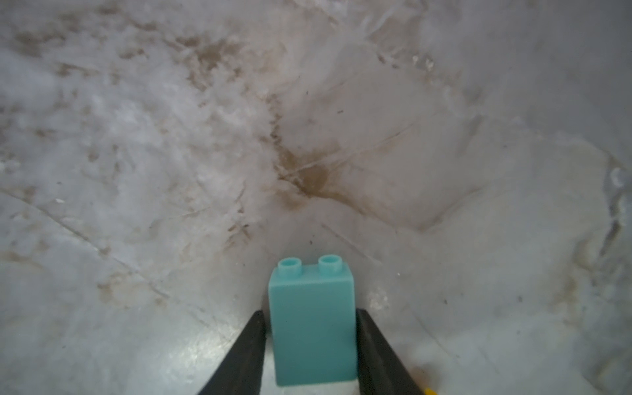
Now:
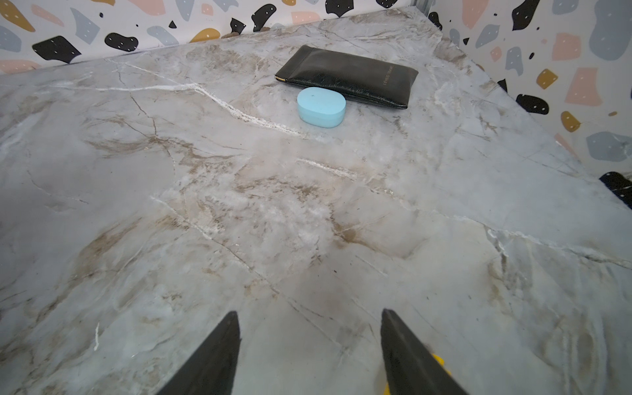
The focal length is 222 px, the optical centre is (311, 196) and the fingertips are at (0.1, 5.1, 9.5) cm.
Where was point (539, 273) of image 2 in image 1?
out of view
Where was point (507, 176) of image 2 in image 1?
out of view
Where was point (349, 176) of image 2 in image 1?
[326, 9]
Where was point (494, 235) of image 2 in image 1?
[621, 181]
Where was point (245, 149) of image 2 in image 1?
out of view
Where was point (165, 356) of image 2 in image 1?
out of view
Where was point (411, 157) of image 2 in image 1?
out of view
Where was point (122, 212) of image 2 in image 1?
out of view
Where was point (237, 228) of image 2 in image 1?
[49, 160]
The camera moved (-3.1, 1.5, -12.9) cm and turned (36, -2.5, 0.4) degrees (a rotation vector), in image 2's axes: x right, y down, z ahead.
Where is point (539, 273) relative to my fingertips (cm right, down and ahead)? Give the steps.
In image 1: out of view, so can't triangulate
Estimated depth ~ 18.8 cm
Right of the camera ~ 19.4 cm
Down from the camera ~ 6.1 cm
Offset = (right, down, depth) - fingertips = (19.4, 6.1, 18.8) - (0.1, 5.1, 9.5) = (19.3, 1.0, 9.3) cm
Between the fingers? no
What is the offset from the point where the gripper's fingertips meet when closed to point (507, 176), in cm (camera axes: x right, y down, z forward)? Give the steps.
In image 1: out of view, so can't triangulate
Estimated depth ~ 23.5 cm
Right of the camera = (x - centre x) * depth / focal length = (507 - 311) * 23.5 / 222 = 20.7 cm
Down from the camera = (y - centre y) * depth / focal length = (176 - 196) * 23.5 / 222 = -2.1 cm
Offset = (right, down, depth) - fingertips = (20.7, -2.1, 23.5) - (0.1, 5.1, 9.5) = (20.6, -7.2, 14.0) cm
Between the fingers? no
